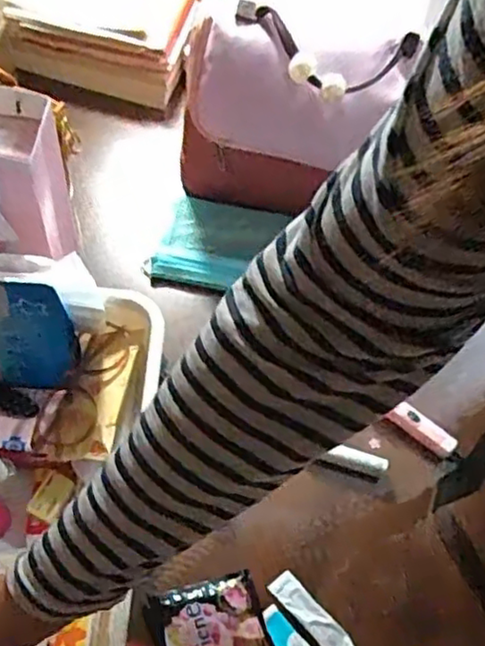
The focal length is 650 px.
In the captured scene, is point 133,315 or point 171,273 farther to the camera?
point 171,273

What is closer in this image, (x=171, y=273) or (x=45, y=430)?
(x=45, y=430)

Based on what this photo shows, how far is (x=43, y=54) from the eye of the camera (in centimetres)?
80.5

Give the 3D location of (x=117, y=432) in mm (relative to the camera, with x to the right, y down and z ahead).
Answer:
(-107, 92, 534)

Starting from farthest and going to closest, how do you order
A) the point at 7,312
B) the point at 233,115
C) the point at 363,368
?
the point at 233,115, the point at 7,312, the point at 363,368

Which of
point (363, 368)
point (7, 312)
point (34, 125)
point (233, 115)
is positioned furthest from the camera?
point (233, 115)

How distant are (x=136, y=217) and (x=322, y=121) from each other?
1.310 feet

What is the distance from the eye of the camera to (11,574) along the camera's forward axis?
33.5cm

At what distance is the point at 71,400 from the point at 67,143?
267 mm

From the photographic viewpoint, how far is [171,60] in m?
0.817

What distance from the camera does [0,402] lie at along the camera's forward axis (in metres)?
0.568

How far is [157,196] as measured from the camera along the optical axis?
998 mm

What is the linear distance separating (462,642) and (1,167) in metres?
0.587

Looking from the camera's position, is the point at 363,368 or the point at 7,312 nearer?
the point at 363,368

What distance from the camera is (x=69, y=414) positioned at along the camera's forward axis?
547mm

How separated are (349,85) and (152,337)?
0.971 feet

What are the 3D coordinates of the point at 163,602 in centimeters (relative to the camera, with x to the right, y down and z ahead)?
(-5.8, 20.5, 45.6)

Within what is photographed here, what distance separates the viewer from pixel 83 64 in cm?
81.4

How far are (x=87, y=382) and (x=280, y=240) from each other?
0.286 meters

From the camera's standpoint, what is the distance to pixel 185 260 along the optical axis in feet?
2.362

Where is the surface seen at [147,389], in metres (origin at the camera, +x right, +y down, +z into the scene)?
(-0.083, 0.057, 0.552)

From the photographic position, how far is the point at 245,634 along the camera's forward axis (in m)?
0.453

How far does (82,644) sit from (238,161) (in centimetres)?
49.1
